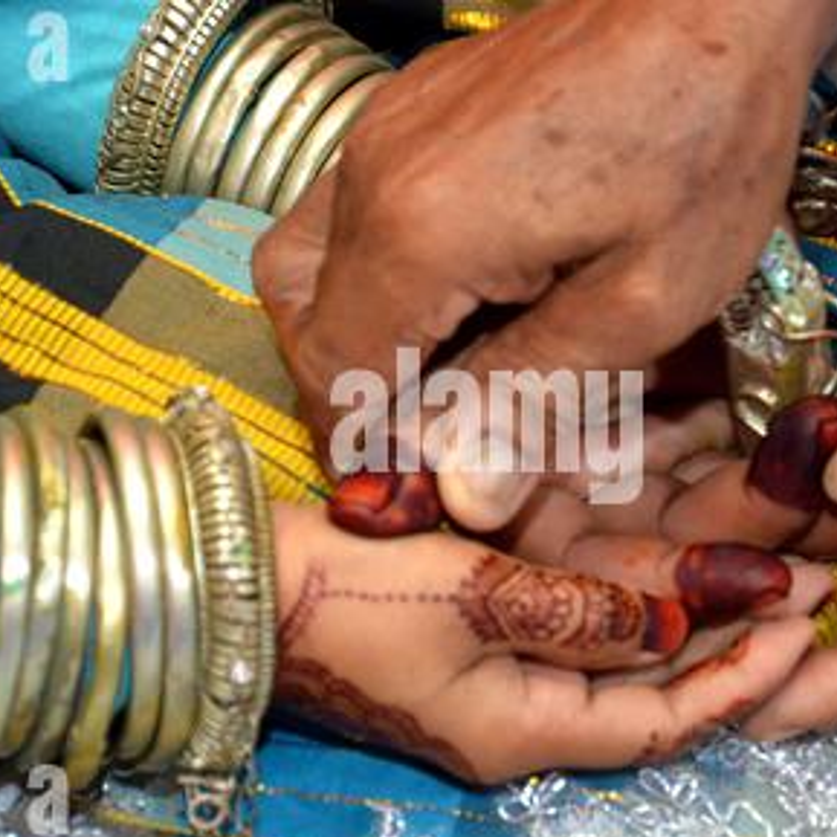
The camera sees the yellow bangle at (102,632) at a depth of 45 cm.
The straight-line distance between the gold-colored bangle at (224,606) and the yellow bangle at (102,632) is 2 cm.
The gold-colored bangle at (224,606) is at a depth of 45 cm.
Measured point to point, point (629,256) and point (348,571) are 8 cm apart.
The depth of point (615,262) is 45 cm.
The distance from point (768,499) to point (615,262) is 7 cm.
